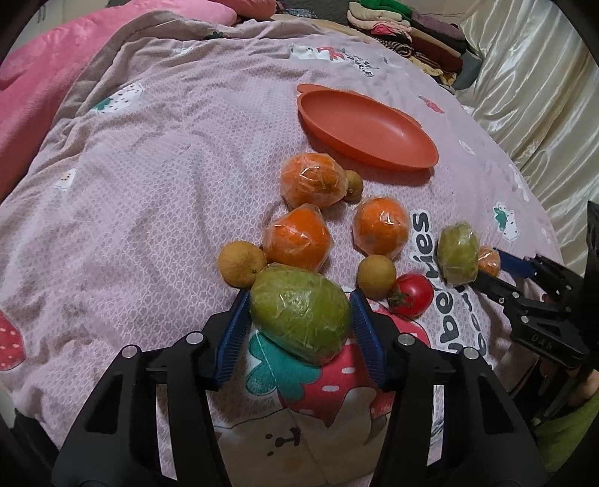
The spot at (161, 264) and the spot at (155, 173): which is further from the camera?
spot at (155, 173)
Any idea how far the spot at (482, 321) is from the spot at (260, 428)? (in cm) No need to be exact. Number only.
18
I'm checking: the spot at (365, 74) further than 50 centimetres from the camera?
nope
quick q: the spot at (441, 100) farther from cam than the spot at (260, 428)?
yep
Find the distance between the spot at (161, 264) and the spot at (365, 74). (in cm) No need to be exact. Number only.
45
How far away from the viewer does the spot at (482, 321) sit? (in cm) No need to be exact. Number only.
14
please estimate depth for the spot at (229, 119)
(in cm) No need to be exact. Number only.
18
